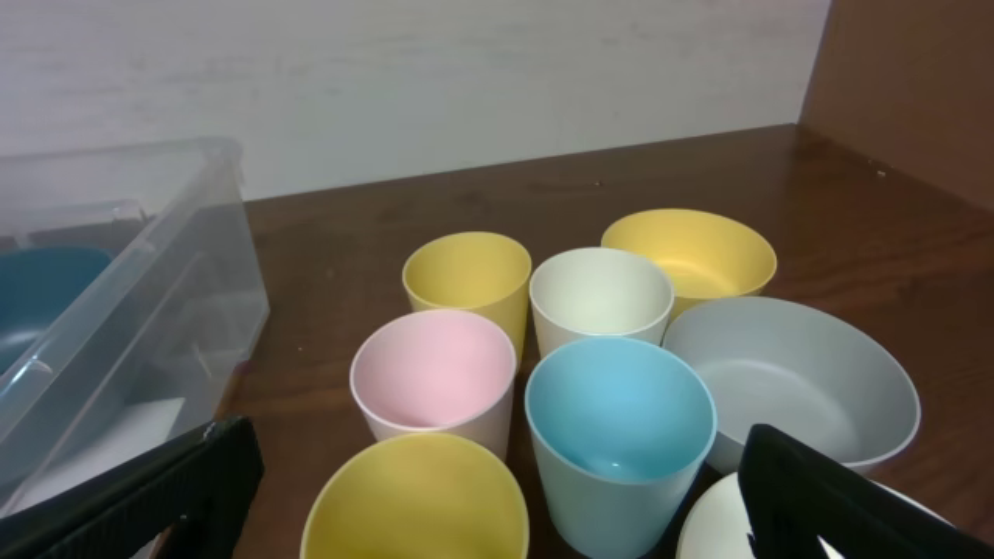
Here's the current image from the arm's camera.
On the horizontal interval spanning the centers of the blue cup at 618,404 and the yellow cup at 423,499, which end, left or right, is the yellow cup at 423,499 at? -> left
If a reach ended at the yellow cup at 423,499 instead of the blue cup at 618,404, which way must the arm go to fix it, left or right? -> right
